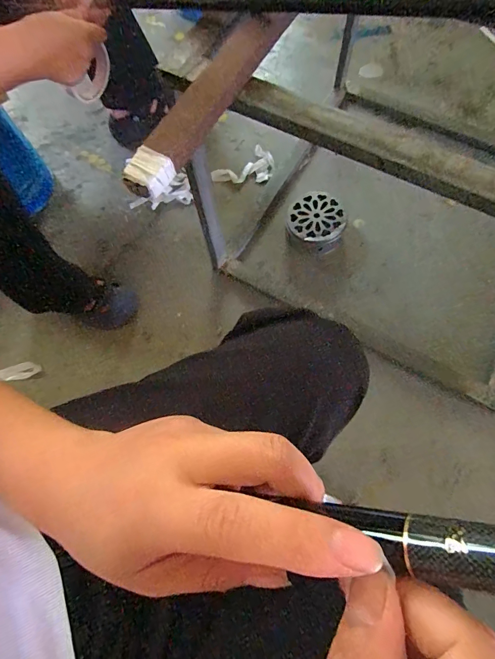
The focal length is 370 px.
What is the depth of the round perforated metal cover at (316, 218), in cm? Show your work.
Edges: (316, 191), (316, 253)
Physical size ≈ 14.8 cm
Size in the image = 253 − 191 = 62 px
Depth = focal length × physical size ÷ size in the image = 370 × 14.8 ÷ 62 = 88.3 cm
